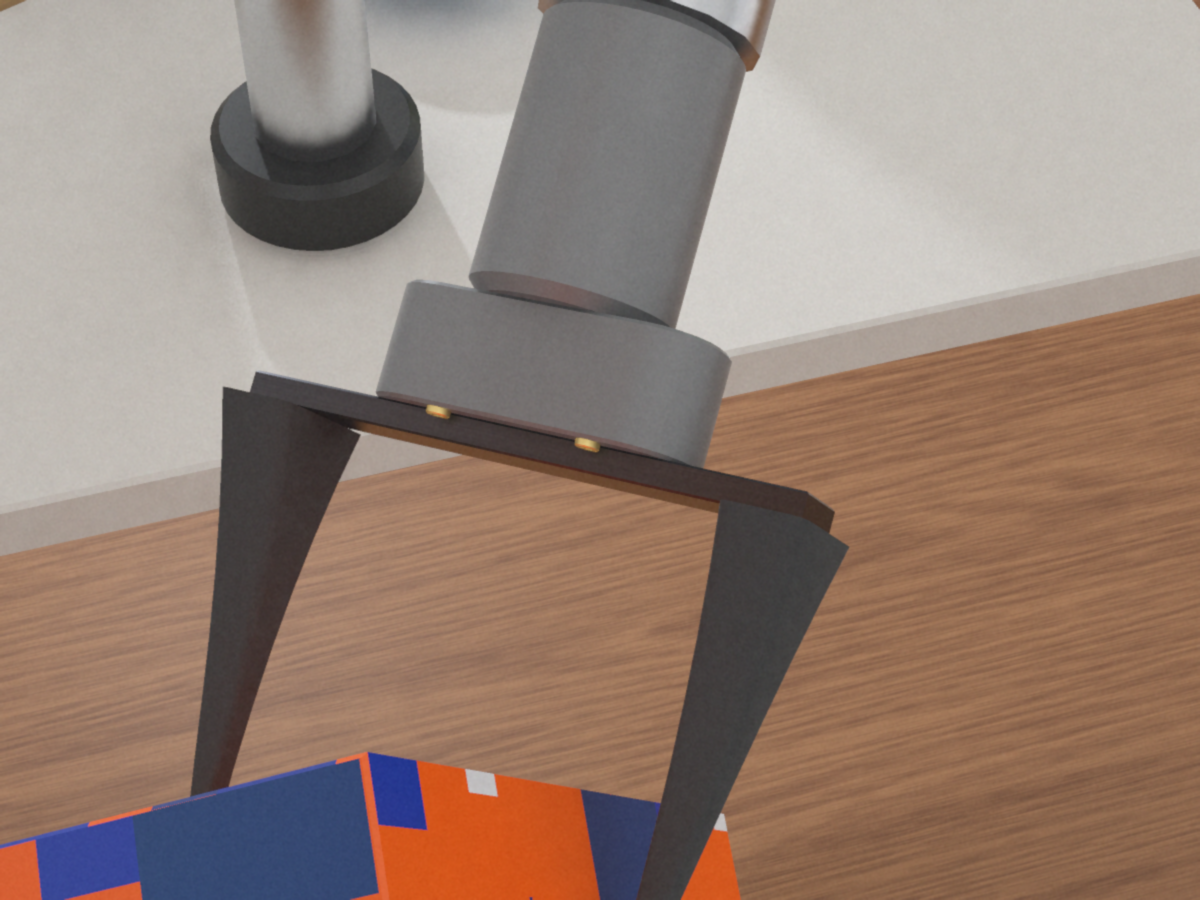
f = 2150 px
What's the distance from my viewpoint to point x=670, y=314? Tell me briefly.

Along the camera's viewing axis, point x=670, y=314 is 43.3 cm out.

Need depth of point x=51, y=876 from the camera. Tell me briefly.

Measured from the camera, point x=51, y=876 is 35.4 cm away.

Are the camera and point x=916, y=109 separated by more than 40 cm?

Yep

